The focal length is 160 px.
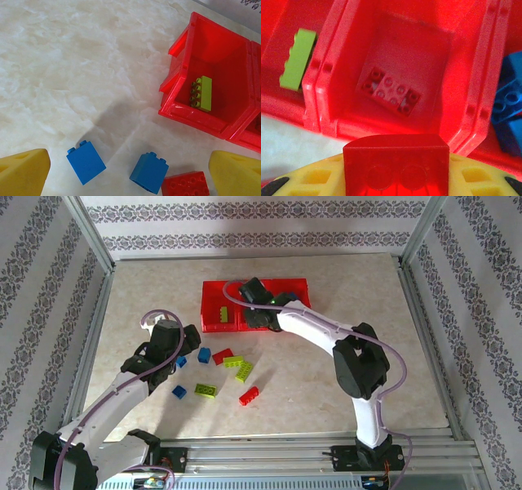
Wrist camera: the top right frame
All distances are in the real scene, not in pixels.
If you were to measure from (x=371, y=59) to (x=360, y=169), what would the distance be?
155 mm

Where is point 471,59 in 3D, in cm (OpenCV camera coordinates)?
(6.6, -3.3, 13.0)

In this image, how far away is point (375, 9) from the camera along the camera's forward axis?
0.18 m

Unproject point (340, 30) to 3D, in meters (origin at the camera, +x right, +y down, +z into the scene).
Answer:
(-0.040, -0.054, 0.123)

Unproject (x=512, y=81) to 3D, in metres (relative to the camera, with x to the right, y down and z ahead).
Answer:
(0.122, -0.019, 0.161)

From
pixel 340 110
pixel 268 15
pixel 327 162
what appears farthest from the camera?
pixel 268 15

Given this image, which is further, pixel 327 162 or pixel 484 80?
pixel 484 80

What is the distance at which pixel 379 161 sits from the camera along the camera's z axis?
66 mm

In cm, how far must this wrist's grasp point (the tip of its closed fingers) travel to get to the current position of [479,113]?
7.4

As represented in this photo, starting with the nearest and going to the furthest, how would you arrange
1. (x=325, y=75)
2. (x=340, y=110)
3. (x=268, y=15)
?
(x=325, y=75), (x=340, y=110), (x=268, y=15)

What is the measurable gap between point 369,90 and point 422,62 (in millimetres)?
77

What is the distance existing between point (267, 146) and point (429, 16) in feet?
0.81

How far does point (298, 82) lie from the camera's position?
161 millimetres

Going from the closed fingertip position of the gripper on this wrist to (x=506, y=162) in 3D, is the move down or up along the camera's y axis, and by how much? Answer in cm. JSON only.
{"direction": "down", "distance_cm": 3.3}

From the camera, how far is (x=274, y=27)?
0.650 ft

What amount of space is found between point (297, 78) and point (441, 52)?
16.9cm

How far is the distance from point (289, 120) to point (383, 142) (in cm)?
12.9

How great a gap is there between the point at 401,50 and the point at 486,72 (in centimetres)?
10.8

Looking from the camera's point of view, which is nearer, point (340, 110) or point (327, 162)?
point (327, 162)

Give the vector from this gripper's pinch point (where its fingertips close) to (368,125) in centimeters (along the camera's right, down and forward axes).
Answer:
(-2.2, -1.1, 5.8)

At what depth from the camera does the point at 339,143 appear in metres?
0.19

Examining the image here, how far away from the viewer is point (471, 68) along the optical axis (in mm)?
126

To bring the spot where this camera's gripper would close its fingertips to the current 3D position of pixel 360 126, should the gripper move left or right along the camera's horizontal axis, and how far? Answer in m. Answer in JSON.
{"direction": "left", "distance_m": 0.029}

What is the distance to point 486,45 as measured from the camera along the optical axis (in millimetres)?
129

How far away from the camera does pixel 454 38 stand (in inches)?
7.72

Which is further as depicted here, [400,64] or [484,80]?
[400,64]

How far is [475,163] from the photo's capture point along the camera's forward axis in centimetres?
7.2
